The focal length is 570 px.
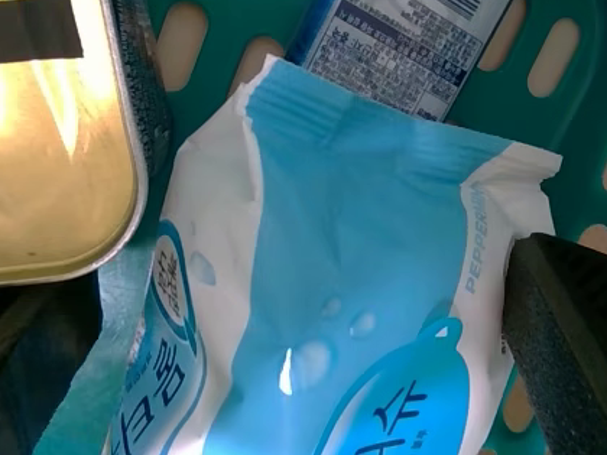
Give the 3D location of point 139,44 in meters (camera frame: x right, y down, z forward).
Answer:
(-0.032, -0.035, 0.109)

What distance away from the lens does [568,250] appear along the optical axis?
10.3cm

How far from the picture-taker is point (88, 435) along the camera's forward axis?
0.16 m

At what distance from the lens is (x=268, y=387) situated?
0.296 ft

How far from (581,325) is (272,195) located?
52 millimetres

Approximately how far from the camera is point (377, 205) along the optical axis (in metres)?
0.10

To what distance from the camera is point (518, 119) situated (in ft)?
0.47

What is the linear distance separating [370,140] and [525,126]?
2.64 inches

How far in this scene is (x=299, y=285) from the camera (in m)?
0.09

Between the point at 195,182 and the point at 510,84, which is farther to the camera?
the point at 510,84

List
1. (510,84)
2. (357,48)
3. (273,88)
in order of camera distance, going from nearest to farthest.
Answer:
1. (273,88)
2. (357,48)
3. (510,84)

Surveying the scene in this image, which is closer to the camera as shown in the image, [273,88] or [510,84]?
[273,88]

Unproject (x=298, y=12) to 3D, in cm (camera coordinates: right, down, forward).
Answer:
(-0.1, -5.1, 13.2)

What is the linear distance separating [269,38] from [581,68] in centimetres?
8.0

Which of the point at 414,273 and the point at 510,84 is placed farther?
the point at 510,84

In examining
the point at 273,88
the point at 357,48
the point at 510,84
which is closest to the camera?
the point at 273,88

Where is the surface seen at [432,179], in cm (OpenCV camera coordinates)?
(2.4, -0.9, 10.3)

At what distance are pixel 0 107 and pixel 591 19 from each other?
0.13 metres

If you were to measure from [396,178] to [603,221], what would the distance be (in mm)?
63

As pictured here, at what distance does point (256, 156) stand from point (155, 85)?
0.145 ft

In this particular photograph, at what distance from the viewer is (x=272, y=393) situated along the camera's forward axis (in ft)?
0.30

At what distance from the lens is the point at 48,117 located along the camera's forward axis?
91 millimetres

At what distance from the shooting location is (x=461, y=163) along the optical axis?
104mm
